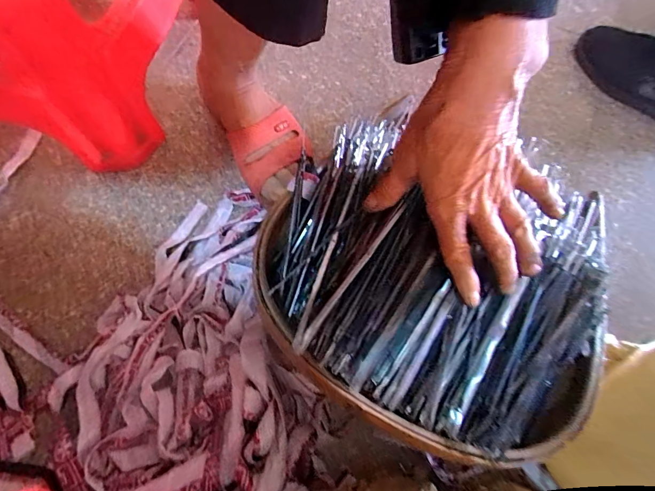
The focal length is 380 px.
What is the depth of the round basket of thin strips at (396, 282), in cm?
33.1
